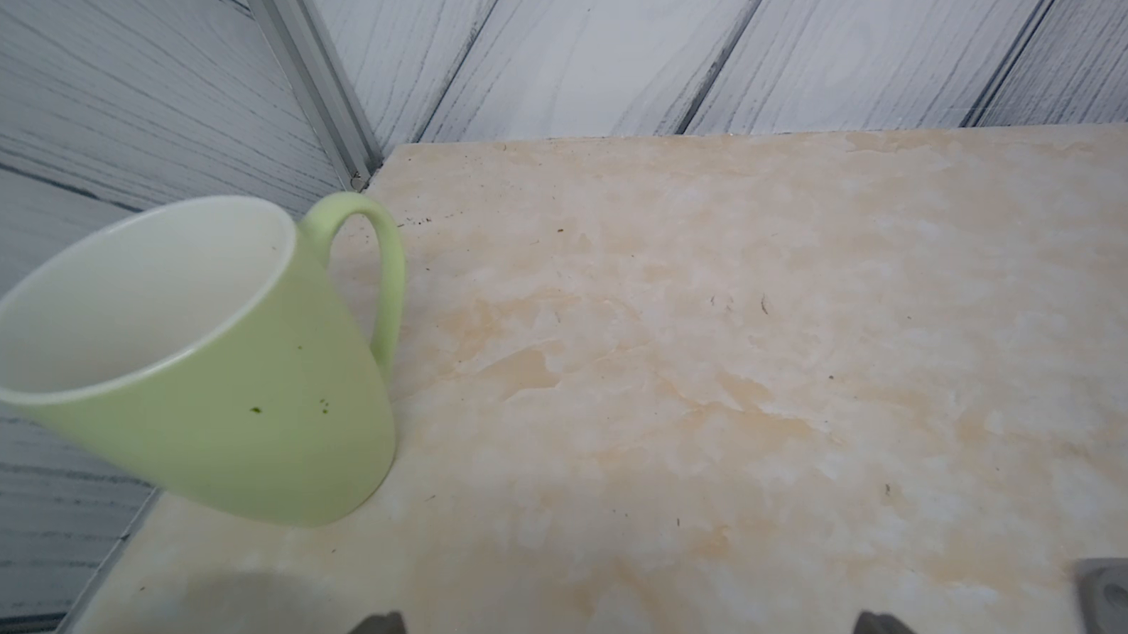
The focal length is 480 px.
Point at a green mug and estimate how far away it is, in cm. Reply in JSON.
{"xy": [211, 386], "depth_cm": 12.0}
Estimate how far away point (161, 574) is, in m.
0.18
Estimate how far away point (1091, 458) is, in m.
0.19
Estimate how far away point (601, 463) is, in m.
0.20
